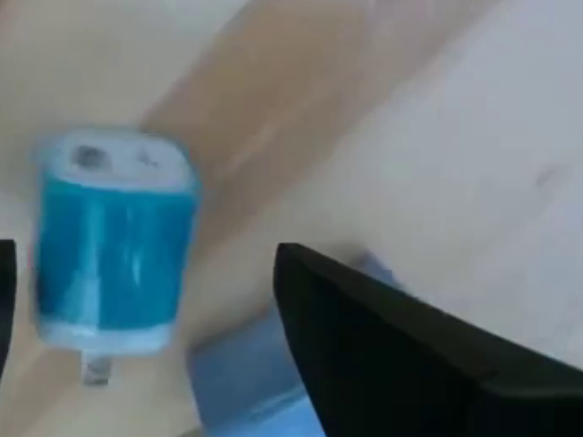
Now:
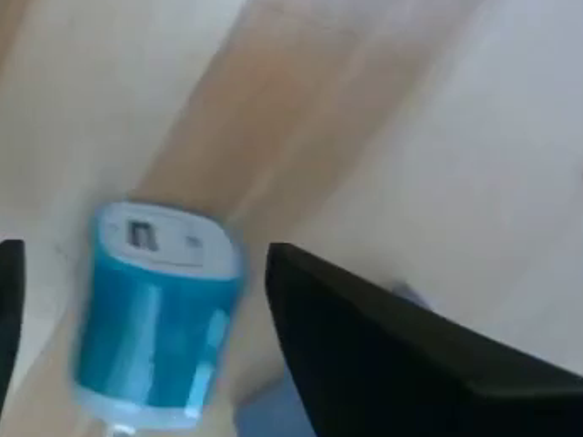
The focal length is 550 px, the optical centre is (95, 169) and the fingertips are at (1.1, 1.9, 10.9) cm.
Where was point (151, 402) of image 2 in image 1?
[111, 326]
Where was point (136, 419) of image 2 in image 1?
[99, 344]
